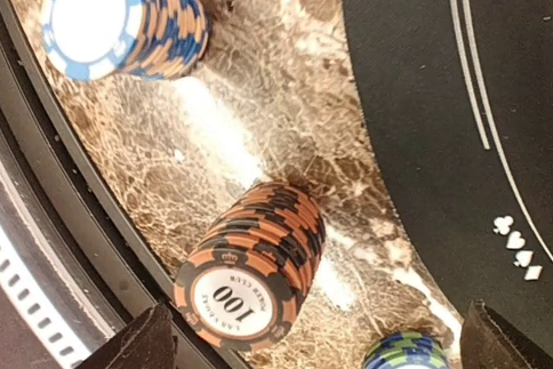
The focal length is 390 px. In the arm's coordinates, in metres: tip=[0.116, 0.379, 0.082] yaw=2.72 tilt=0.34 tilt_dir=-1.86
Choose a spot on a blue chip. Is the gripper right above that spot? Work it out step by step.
Blue chip: at (93, 8)
Going straight down, the gripper lands at: (324, 275)
Error right in the image ≈ -0.067 m
Error up in the image ≈ 0.088 m
Image right, in the arm's axes = (cos(yaw), sin(yaw)) = (cos(2.72), sin(2.72)) = (-0.912, 0.409)
Image up, in the arm's axes = (-sin(yaw), cos(yaw)) = (-0.409, -0.912)
Move = error right × image right + error up × image up = -0.067 × (-0.912, 0.409) + 0.088 × (-0.409, -0.912) = (0.025, -0.108) m
Goal = tip + move = (0.116, 0.379) + (0.025, -0.108) = (0.141, 0.271) m
Distance to move = √(0.025² + (-0.108)²) = 0.111 m
Lined up (within 0.02 m)? 0.111 ≥ 0.02, so no
